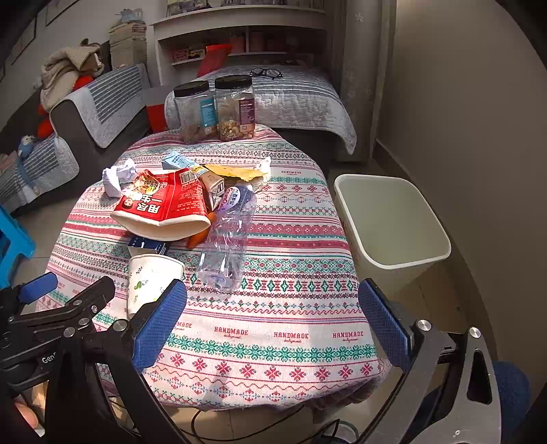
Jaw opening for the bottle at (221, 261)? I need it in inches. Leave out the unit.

2.0

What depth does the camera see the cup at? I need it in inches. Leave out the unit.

8.4

